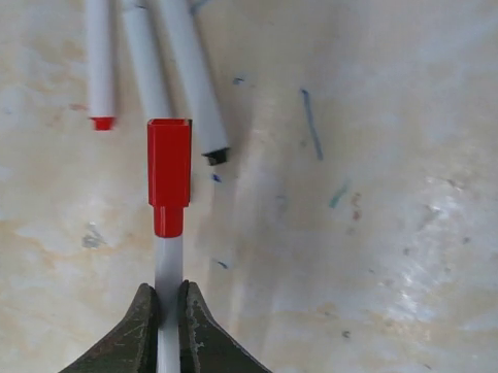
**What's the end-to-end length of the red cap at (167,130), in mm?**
About 35 millimetres, I think.

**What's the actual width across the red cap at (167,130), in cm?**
About 1.1 centimetres.

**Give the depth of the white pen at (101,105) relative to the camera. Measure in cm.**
It's 16.6 centimetres away.

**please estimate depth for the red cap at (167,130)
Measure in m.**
Around 0.120 metres.

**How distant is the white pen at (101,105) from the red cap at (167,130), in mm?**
approx 57 millimetres

